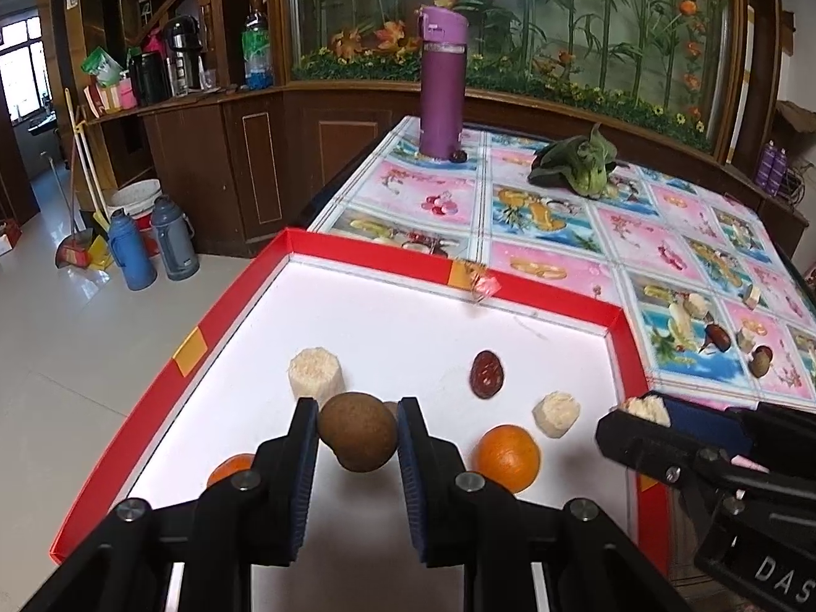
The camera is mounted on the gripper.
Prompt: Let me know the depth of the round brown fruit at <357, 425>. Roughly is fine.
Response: 10 centimetres

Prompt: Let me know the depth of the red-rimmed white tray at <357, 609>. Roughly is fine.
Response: 12 centimetres

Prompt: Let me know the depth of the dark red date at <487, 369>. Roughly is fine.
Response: 20 centimetres

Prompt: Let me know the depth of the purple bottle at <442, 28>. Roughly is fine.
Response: 37 centimetres

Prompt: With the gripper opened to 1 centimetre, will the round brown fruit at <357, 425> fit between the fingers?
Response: No

